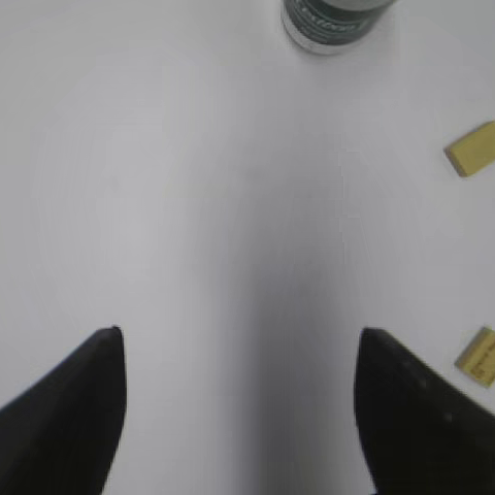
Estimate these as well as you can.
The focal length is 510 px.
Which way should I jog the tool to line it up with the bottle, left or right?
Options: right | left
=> right
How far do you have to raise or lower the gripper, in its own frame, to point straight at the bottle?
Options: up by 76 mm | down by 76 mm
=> up by 76 mm
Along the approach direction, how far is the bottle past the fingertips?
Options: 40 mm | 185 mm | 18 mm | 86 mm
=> 185 mm
